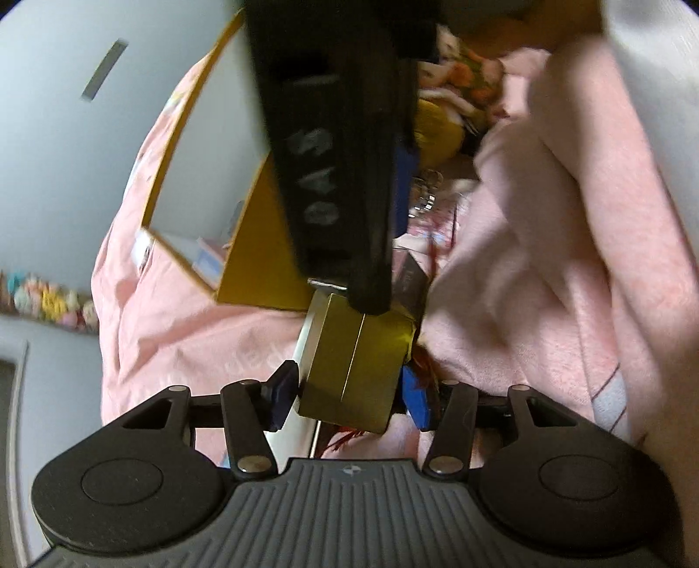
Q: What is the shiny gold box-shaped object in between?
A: It is between the two jaws of the black gripper.
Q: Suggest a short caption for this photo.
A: Gripper at work over pink bedding
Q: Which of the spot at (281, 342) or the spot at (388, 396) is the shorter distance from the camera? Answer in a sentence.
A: The closer one is the spot at (388, 396).
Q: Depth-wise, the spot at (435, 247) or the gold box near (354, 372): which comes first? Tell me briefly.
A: Closer: the gold box near (354, 372)
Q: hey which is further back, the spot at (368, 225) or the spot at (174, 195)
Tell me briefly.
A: The spot at (174, 195).
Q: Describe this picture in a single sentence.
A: A black gripper holds a small shiny gold box-shaped object above a messy bed of pink fabric, with an open box and some toys nearby.
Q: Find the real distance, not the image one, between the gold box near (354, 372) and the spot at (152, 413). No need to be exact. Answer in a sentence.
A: They're about 8 cm apart.
